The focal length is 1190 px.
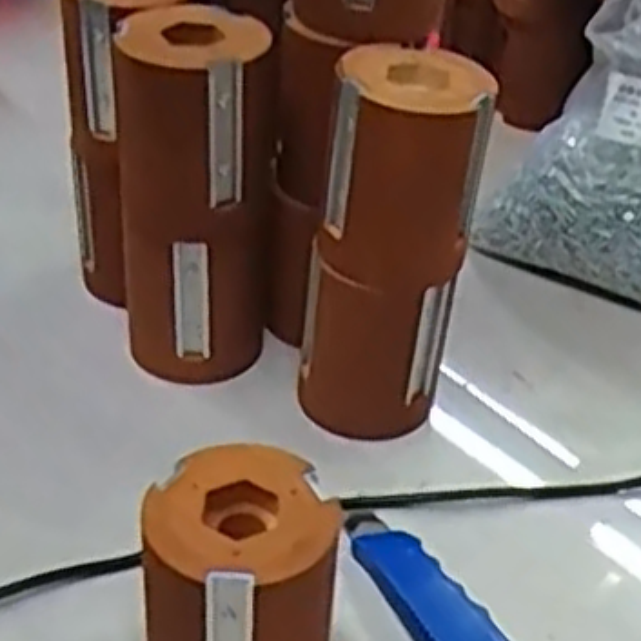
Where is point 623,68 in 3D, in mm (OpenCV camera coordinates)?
(189, -157, 740)

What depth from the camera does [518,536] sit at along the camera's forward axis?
60.6cm

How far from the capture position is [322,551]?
18.38 inches

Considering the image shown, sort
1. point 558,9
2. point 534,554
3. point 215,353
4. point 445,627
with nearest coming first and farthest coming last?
point 445,627, point 534,554, point 215,353, point 558,9

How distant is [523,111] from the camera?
100.7 cm

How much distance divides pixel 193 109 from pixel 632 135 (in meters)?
0.286

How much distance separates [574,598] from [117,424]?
267 millimetres

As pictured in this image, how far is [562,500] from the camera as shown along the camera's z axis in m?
0.634

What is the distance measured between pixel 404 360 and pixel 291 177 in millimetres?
143

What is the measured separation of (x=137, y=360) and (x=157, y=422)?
5.2 cm

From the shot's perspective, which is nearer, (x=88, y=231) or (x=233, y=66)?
(x=233, y=66)

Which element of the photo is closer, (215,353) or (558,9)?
(215,353)

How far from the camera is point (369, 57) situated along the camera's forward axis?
0.584 m

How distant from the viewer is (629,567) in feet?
1.969

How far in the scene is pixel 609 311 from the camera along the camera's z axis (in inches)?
31.28

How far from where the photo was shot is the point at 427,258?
1.974ft

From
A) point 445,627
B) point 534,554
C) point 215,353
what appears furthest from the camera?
point 215,353

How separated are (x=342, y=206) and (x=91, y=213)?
18.8 centimetres

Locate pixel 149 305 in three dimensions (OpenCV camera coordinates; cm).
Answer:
(-9.8, -0.8, 69.2)

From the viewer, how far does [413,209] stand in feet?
1.918

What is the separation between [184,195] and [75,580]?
0.667ft

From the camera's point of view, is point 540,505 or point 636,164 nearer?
point 540,505

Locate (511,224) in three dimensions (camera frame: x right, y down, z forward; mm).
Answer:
(127, -64, 792)
